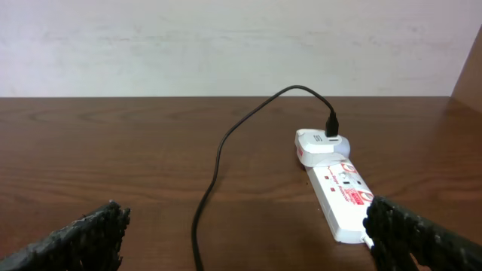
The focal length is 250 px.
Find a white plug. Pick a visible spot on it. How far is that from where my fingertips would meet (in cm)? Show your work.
Where the fingertips would meet: pixel (238, 224), depth ≈ 9.5 cm
White plug: pixel (343, 193), depth ≈ 29.8 cm
Forward = object depth − fingertip depth = 29.8 − 9.5 = 20.3 cm
Right of the fingertips ≈ 12.9 cm
Down from the fingertips ≈ 3.7 cm
Distance = √(forward² + right² + down²) = √(20.3² + 12.9² + 3.7²) = 24.3 cm
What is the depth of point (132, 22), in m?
0.527
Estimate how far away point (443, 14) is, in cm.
53.7
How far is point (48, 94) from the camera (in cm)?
60.3
